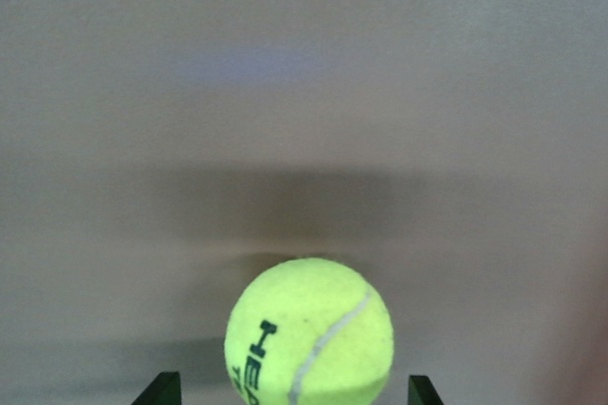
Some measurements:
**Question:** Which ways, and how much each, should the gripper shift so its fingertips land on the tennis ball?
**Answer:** right: 7 millimeters, then up: 34 millimeters, then back: 35 millimeters

